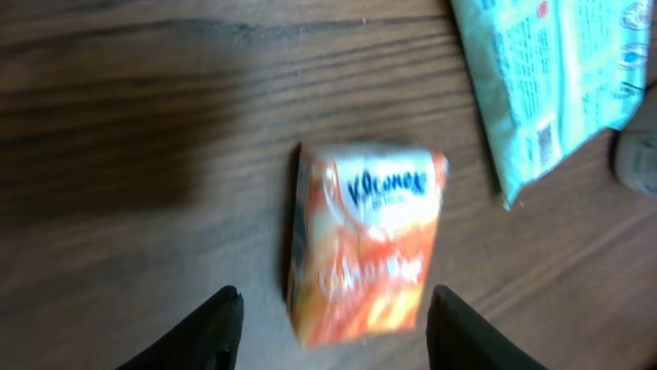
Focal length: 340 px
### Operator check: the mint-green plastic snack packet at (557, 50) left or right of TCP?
Right.

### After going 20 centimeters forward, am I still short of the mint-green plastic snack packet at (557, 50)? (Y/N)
N.

